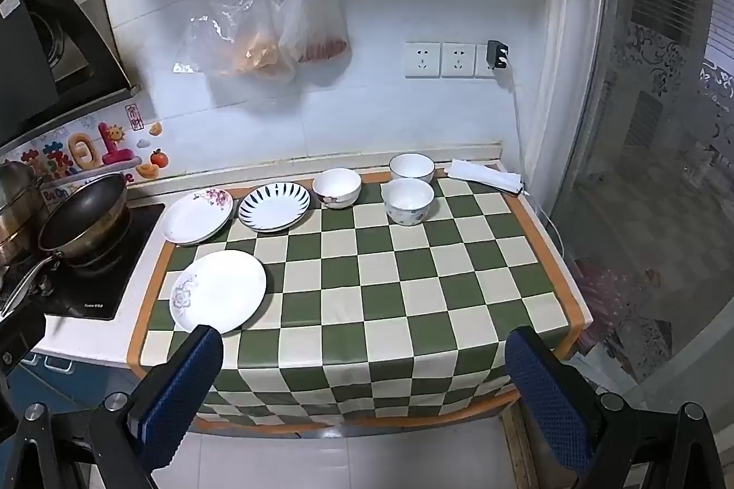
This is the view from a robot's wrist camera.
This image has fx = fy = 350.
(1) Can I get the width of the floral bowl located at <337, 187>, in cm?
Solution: Around 11.2 cm, I'd say.
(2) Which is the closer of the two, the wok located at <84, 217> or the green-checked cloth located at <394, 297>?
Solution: The green-checked cloth is in front.
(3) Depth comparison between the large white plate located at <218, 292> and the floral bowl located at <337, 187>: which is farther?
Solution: Probably the floral bowl.
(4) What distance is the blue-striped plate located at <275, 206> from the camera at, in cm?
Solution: I'd estimate 82.1 cm.
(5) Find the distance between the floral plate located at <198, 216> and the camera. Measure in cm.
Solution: 81.8 cm or so.
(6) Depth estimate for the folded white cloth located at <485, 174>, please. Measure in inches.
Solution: About 32.8 in.
